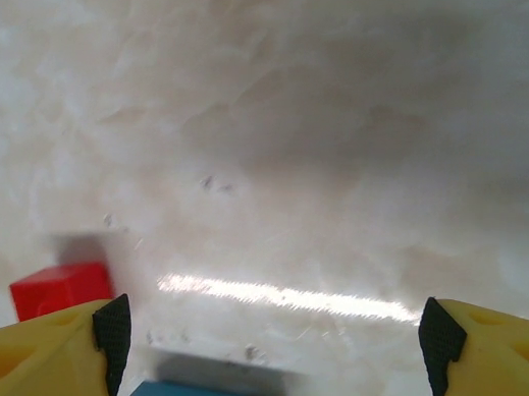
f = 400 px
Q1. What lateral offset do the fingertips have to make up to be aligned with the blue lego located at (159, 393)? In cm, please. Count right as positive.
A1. -4.7

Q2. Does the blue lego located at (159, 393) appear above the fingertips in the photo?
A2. no

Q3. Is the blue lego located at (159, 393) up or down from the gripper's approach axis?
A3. down

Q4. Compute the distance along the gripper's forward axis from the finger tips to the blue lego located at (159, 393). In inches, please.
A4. 1.6

